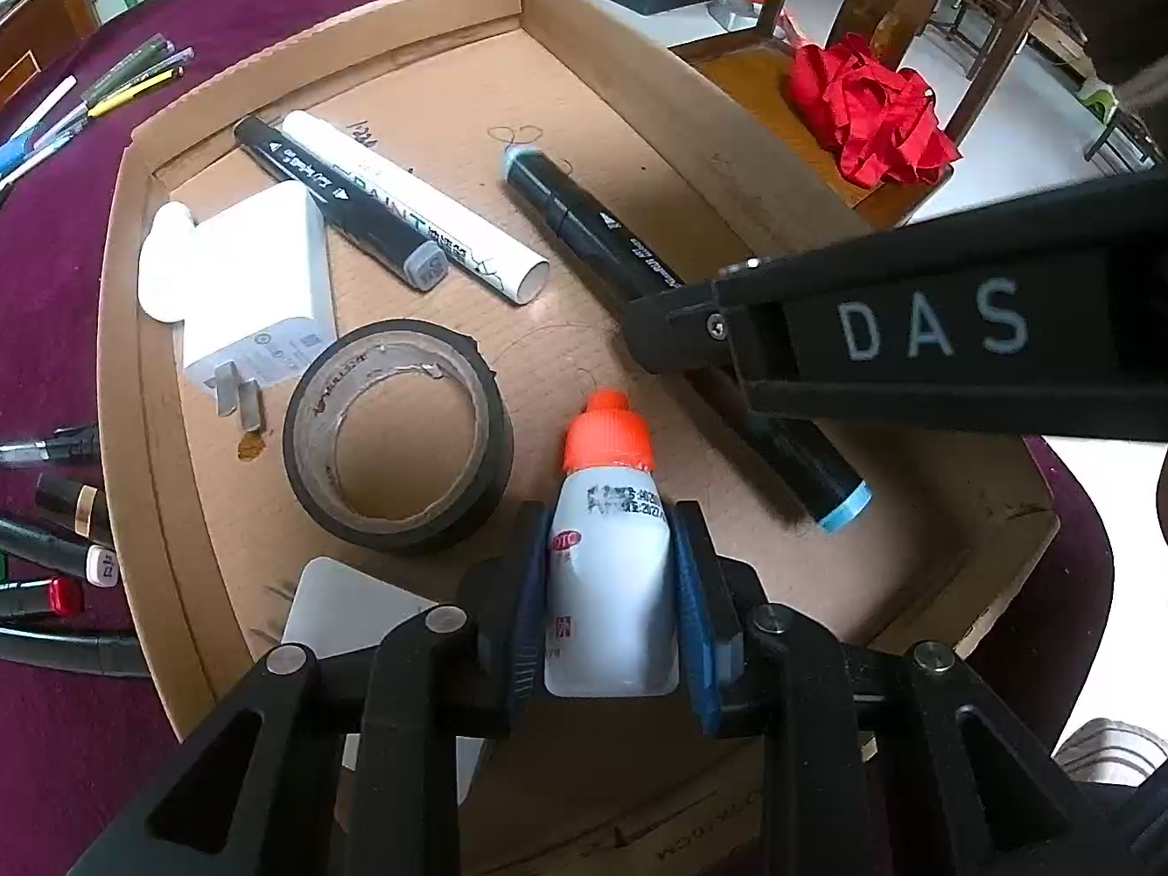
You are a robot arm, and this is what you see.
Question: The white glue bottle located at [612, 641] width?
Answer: ~24mm

